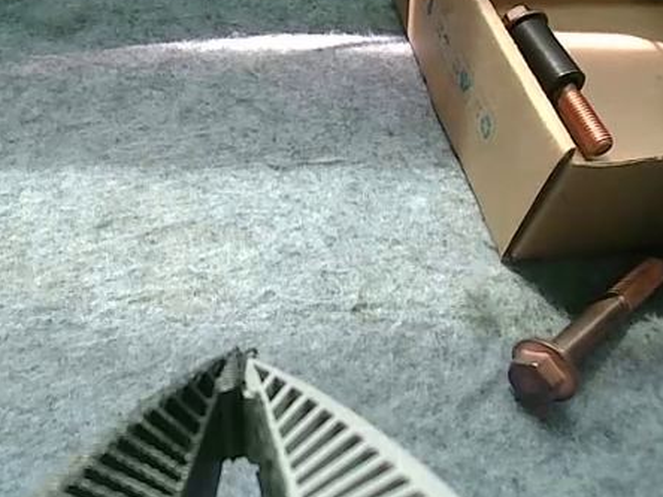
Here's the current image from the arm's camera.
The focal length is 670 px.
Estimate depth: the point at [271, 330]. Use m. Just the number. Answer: 0.204
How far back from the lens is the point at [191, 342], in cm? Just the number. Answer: 19.8
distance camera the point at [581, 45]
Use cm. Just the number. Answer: 30.9
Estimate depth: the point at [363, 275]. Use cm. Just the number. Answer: 22.1
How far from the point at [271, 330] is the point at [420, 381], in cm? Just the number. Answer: 4.7
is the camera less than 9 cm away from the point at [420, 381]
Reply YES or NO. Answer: NO
